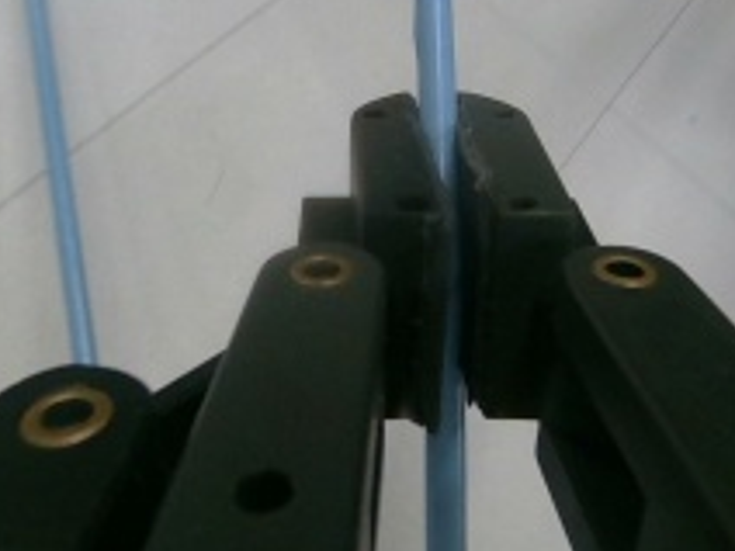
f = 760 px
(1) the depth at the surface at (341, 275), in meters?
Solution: 0.078 meters
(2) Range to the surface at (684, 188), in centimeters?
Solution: 22.6 centimeters
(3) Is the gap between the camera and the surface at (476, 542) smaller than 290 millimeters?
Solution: Yes
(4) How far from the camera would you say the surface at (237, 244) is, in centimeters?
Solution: 17.7 centimeters
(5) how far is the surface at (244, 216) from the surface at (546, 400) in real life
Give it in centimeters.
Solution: 10.9 centimeters
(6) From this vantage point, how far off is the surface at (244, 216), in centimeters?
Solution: 18.0 centimeters
